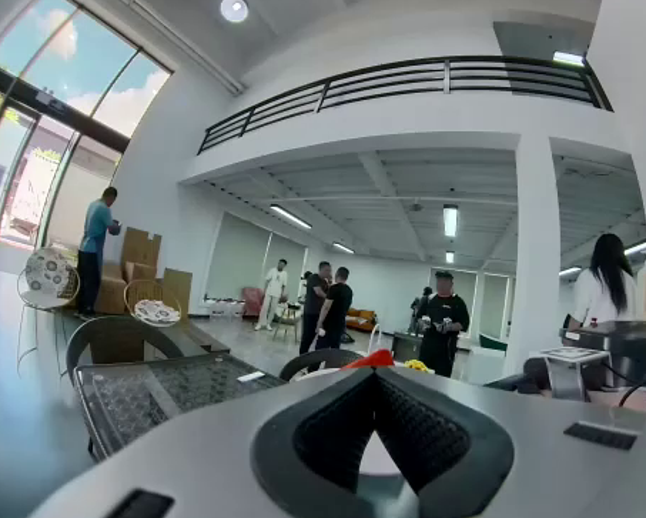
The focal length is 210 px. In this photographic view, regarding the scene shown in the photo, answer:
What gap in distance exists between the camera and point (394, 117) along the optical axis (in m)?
1.549

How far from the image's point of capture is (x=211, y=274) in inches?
177.08

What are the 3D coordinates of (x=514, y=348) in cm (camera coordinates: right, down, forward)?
(110.1, 54.5, 89.8)

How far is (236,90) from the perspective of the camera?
3870mm

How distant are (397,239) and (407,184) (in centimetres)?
248.9

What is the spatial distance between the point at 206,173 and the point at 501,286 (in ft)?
22.235

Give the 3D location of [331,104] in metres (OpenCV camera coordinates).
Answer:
(0.029, -1.752, 2.181)

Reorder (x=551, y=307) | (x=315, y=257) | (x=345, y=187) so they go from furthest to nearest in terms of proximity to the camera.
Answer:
(x=315, y=257) > (x=345, y=187) > (x=551, y=307)

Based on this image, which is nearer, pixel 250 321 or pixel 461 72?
pixel 461 72

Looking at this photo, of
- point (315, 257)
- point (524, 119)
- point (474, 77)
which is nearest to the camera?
point (524, 119)

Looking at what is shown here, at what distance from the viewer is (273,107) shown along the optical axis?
2822 mm

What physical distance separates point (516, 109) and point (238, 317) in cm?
573.0

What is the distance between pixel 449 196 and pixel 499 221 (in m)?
1.178

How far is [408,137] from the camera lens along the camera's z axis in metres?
1.504

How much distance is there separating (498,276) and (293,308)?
202.65 inches

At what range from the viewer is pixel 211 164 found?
120.35 inches

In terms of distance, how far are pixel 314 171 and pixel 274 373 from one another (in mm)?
2791

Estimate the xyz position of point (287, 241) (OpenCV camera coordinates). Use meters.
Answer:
(-0.969, -0.462, 5.922)

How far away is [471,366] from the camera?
3.271m

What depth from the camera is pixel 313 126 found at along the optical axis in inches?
80.49

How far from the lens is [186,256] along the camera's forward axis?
13.077 ft

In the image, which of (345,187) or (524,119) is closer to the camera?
(524,119)

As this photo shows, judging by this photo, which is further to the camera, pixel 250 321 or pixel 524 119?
pixel 250 321
